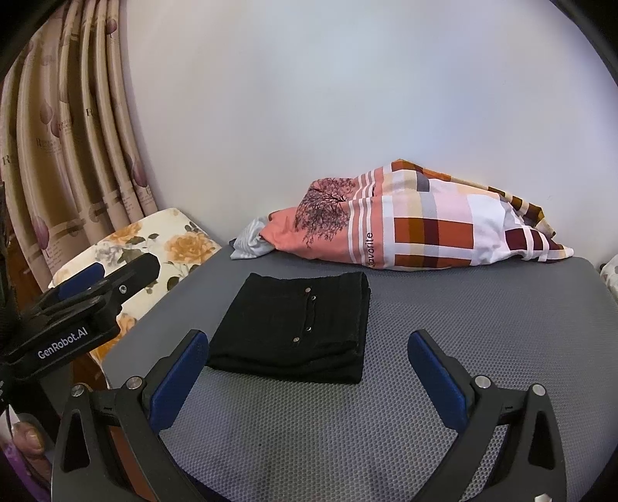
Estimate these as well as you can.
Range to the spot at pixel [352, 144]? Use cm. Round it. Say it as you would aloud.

Fifty-five centimetres

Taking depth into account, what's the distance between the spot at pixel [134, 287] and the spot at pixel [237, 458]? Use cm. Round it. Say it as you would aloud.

Twenty-six centimetres

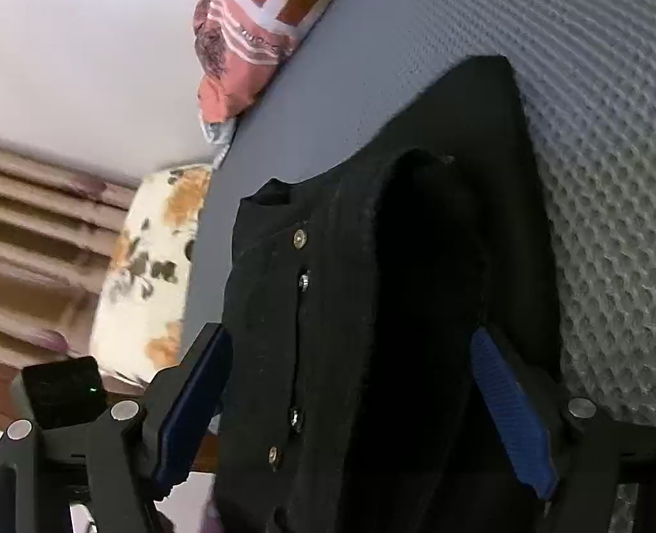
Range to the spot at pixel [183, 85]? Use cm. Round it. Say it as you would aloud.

Eighty-two centimetres

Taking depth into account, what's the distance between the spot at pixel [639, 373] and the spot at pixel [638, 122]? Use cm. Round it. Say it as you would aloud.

Seven centimetres

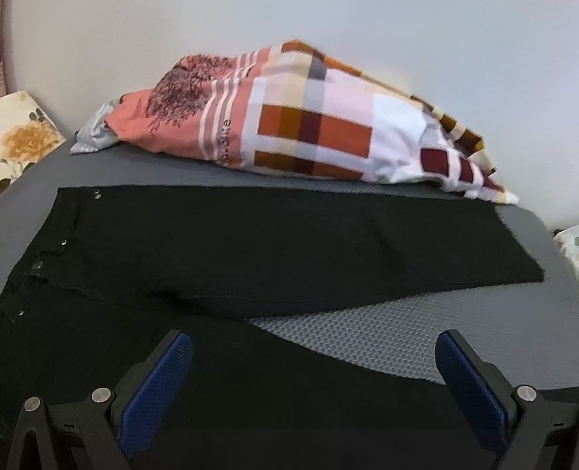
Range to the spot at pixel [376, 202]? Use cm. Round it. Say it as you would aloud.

Forty-one centimetres

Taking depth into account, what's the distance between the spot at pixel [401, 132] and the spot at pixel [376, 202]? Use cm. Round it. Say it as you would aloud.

Thirteen centimetres

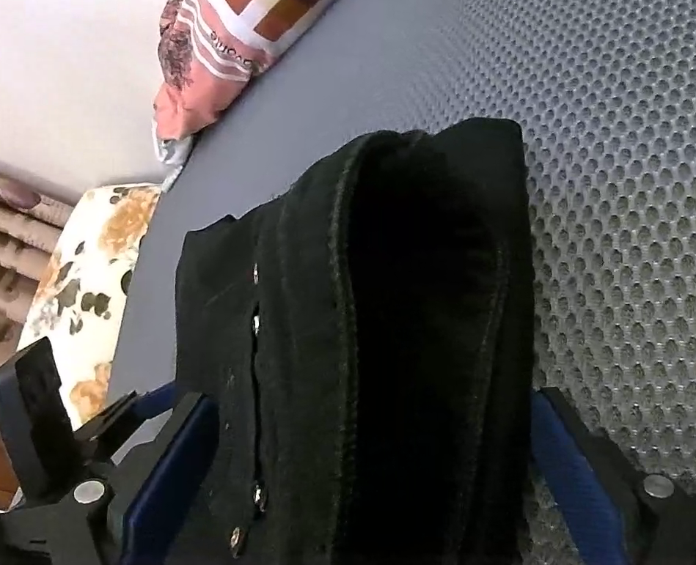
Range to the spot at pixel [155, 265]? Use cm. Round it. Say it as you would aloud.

Sixty-seven centimetres

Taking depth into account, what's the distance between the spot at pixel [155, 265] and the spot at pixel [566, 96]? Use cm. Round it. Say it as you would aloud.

Sixty-six centimetres

